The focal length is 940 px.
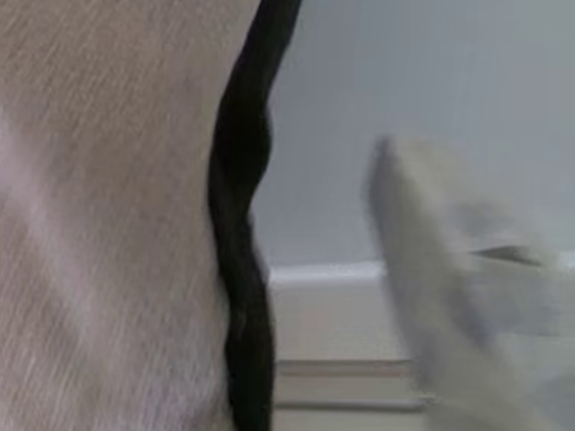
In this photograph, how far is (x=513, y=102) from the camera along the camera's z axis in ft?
2.235

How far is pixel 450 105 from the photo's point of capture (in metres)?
0.695

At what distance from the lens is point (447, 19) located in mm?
706

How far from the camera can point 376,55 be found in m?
0.720

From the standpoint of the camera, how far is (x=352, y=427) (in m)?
0.686

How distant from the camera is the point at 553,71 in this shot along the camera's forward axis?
676mm

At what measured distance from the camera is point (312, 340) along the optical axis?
703 mm

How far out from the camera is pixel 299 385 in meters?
0.700
